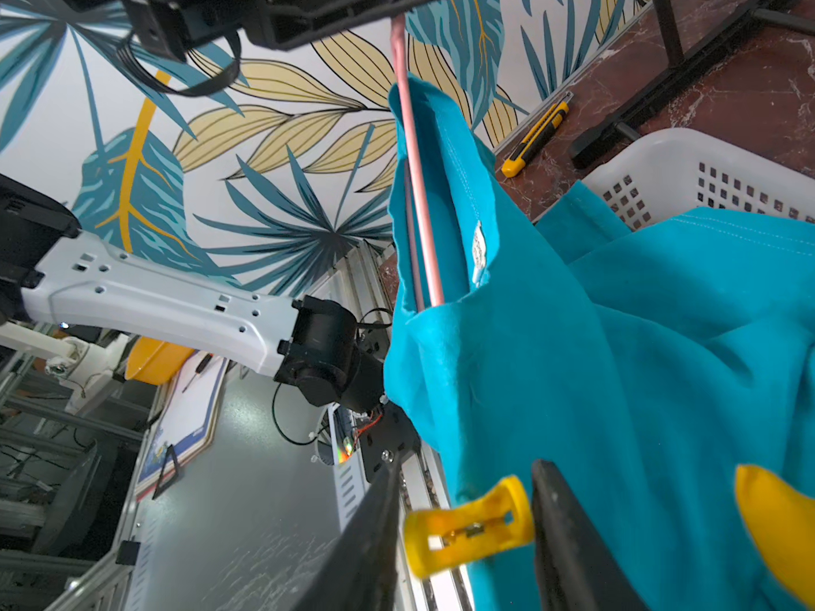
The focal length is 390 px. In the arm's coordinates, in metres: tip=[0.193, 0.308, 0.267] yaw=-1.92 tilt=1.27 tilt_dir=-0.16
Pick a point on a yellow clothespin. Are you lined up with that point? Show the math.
Yellow clothespin: at (468, 524)
Where the gripper would land if lowered straight down: (479, 488)
Offset right in the picture: about -0.003 m
Offset up in the picture: about -0.007 m
Picture right, in the arm's axes = (cos(yaw), sin(yaw)) = (cos(-1.92), sin(-1.92)) = (-0.342, -0.940)
Picture up, in the arm's axes = (-sin(yaw), cos(yaw)) = (0.940, -0.342)
Move = offset right * picture right + offset up * picture up = -0.003 * (-0.342, -0.940) + (-0.007) * (0.940, -0.342) = (-0.006, 0.005) m
Target = tip + move = (0.193, 0.308) + (-0.006, 0.005) = (0.187, 0.313) m
Distance to move = sqrt((-0.006)^2 + 0.005^2) = 0.008 m
Lined up (within 0.02 m)? 0.008 < 0.02, so yes
